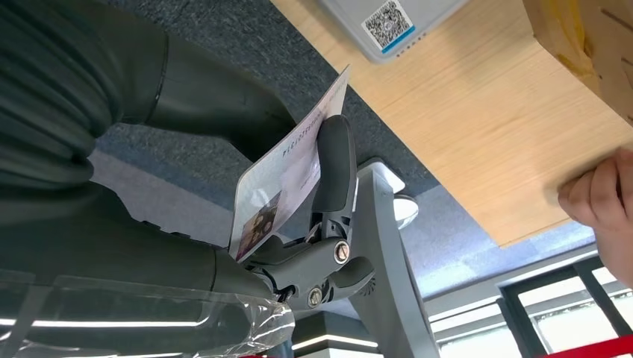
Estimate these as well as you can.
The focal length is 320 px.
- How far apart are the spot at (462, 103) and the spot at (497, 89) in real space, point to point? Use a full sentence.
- The distance of the spot at (462, 103) from the spot at (497, 89) is about 2.9 cm.
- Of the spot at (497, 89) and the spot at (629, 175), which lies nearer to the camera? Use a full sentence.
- From the camera's viewpoint, the closer of the spot at (497, 89) and the spot at (629, 175) is the spot at (497, 89).
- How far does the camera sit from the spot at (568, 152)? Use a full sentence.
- Measured from the camera, the spot at (568, 152) is 33.9 cm away.
